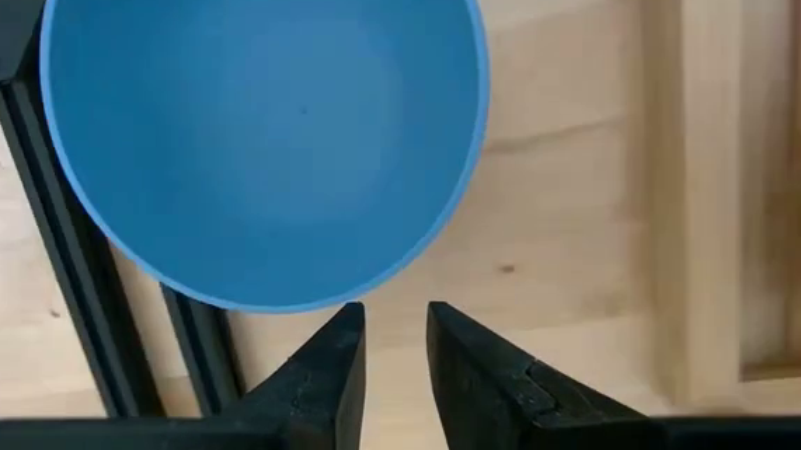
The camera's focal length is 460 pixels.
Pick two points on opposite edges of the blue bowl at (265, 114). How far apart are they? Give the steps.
Actual size ≈ 14.5 cm
Edges: (58, 151), (480, 151)
Size in the image = 480 − 58 = 422 px
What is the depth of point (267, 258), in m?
0.185
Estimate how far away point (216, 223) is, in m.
0.189
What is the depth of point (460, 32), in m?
0.143
